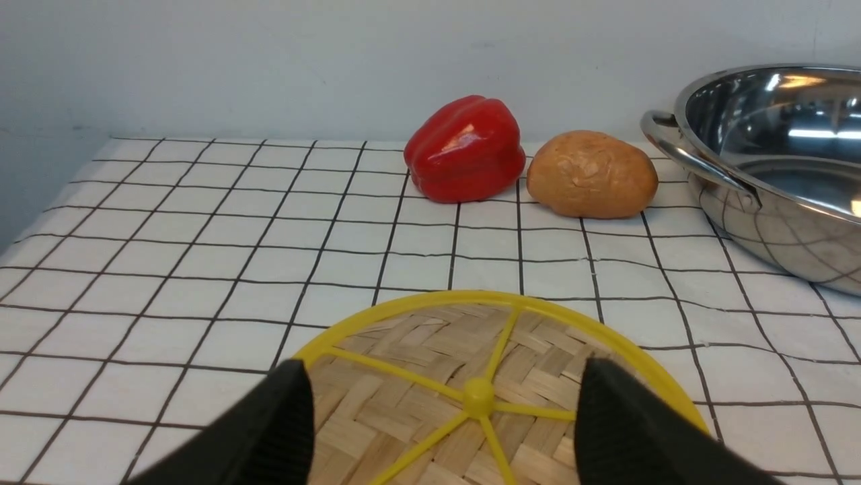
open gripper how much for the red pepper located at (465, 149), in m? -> 0.090 meters
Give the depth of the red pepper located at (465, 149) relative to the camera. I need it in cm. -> 45.3 centimeters
